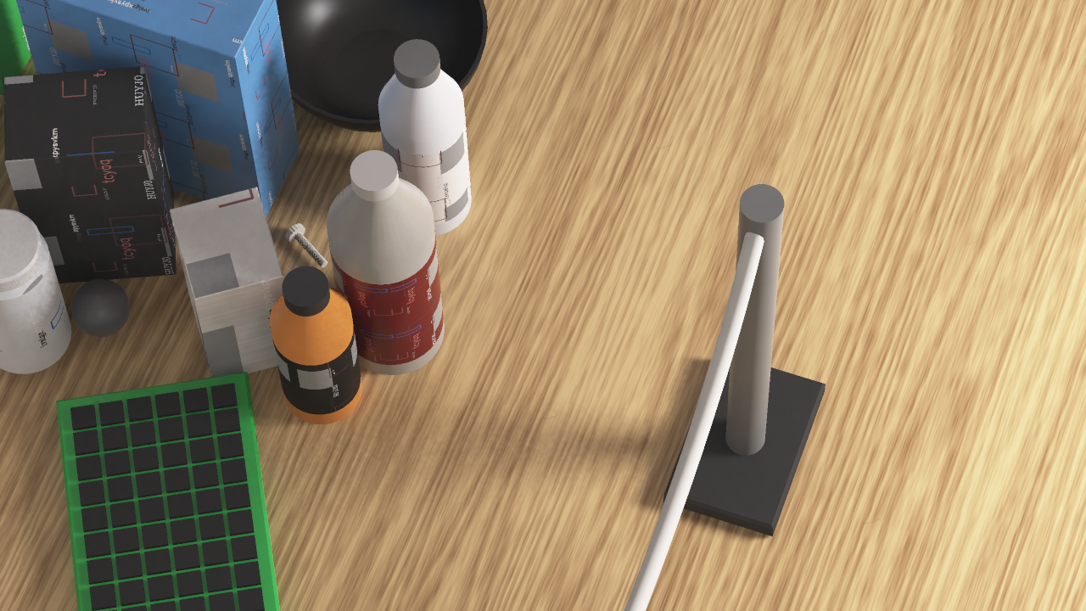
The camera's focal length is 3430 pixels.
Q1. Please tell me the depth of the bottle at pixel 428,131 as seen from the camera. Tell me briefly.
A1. Approximately 2.26 m.

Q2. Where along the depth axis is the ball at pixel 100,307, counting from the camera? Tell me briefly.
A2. 2.31 m from the camera.

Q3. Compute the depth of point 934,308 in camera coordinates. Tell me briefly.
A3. Estimated at 2.34 m.

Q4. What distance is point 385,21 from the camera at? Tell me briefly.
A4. The depth is 2.46 m.

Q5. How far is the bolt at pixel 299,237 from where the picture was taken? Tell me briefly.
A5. Somewhere near 2.37 m.

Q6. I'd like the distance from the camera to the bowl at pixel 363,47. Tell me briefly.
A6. I'd estimate 2.45 m.

